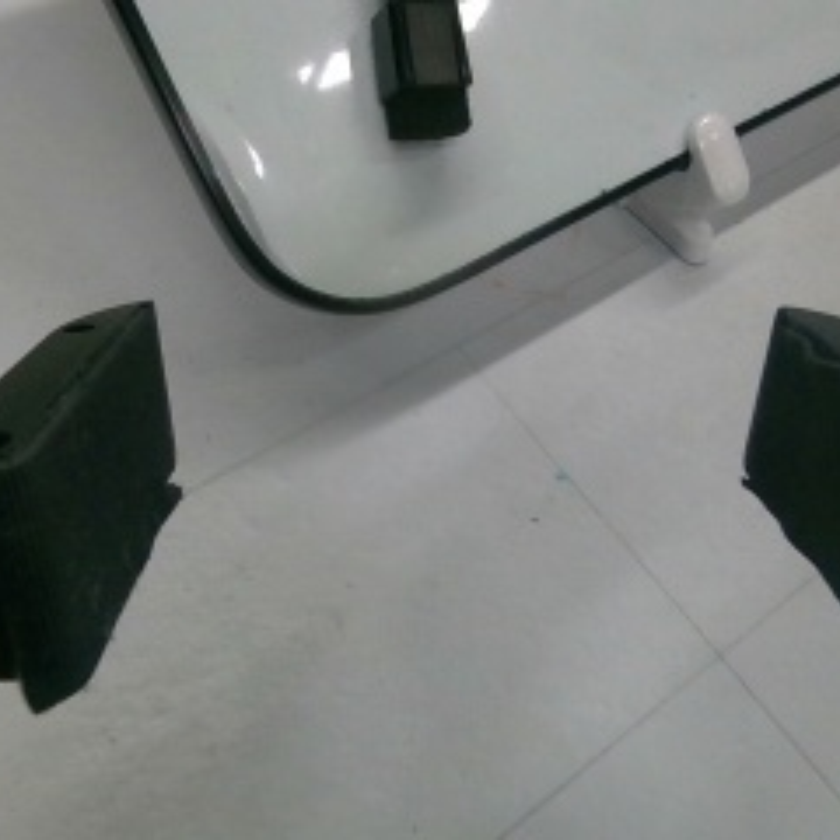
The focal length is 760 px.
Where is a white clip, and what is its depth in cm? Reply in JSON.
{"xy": [677, 201], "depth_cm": 19.8}
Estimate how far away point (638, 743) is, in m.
0.146
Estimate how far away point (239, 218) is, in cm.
14.5
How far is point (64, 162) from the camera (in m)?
0.218
